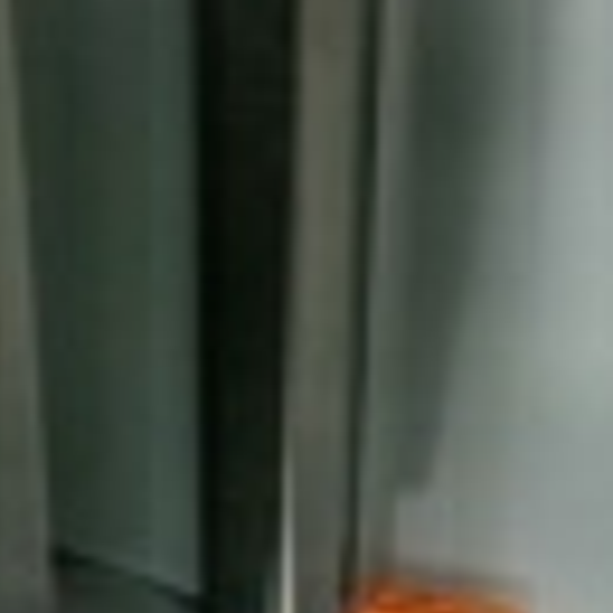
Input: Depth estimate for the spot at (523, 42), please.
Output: Close to 34.0 centimeters.
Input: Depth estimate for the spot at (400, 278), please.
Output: Close to 35.9 centimeters.
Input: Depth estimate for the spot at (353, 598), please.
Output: Close to 37.7 centimeters.
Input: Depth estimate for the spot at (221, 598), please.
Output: Close to 17.0 centimeters.
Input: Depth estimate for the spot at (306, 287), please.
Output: Close to 15.8 centimeters.
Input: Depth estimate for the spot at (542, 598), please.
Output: Close to 39.0 centimeters.
